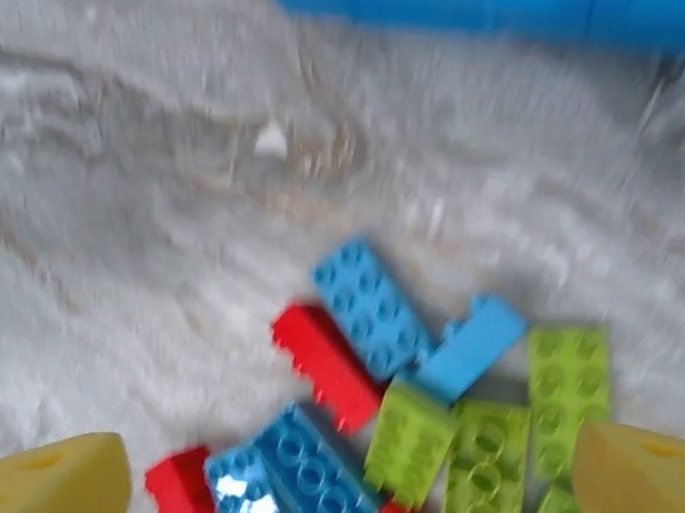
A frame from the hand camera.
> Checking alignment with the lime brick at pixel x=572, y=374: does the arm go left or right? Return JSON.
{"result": "right"}
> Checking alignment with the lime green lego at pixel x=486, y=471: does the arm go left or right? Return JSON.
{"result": "right"}
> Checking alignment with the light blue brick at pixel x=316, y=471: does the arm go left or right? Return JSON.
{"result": "left"}
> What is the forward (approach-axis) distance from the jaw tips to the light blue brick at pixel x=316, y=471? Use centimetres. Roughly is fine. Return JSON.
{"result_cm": 12}
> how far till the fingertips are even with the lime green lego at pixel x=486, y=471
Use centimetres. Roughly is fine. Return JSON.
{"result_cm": 10}
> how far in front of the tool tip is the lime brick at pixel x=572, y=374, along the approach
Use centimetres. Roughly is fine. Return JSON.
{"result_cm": 12}
